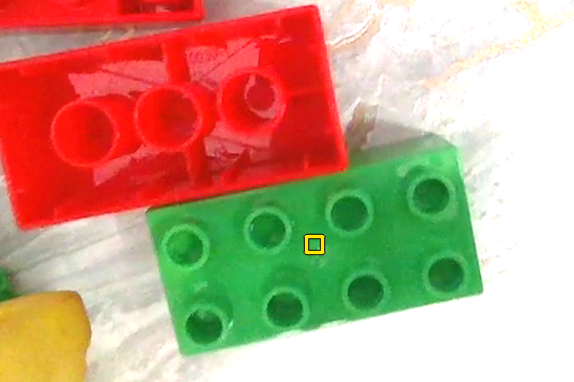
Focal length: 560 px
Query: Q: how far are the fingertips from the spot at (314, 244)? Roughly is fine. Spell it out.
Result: Two centimetres.
